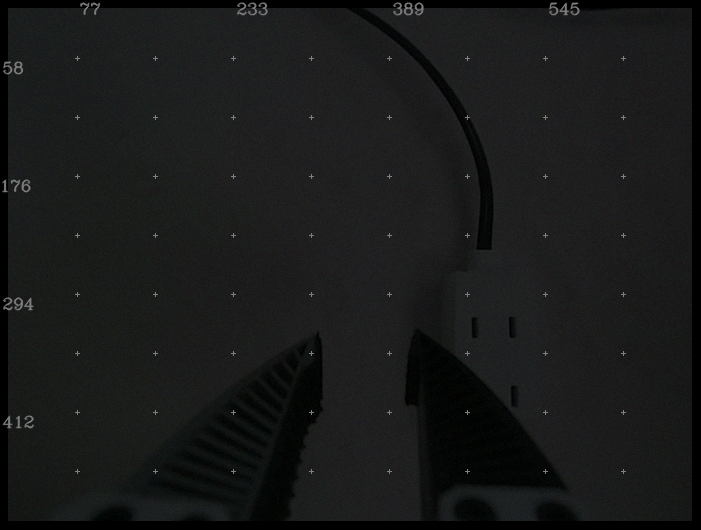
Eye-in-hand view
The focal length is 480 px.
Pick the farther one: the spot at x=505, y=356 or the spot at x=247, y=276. The spot at x=247, y=276.
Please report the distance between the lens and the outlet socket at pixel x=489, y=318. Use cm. 15.5 cm.
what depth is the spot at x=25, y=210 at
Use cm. 19.1 cm.
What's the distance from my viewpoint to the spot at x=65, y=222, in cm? 18.9 cm.
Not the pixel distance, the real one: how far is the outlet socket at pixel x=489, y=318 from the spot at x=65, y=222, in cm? 16.3 cm.
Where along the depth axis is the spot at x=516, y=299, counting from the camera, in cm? 15.5 cm.
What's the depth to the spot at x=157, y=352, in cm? 18.4 cm.
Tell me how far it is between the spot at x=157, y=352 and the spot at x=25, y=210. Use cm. 7.8 cm.
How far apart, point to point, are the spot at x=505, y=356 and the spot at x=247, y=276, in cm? 9.5 cm.
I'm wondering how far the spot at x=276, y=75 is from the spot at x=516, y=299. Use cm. 11.9 cm.
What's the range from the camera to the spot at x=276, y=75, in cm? 18.3 cm.
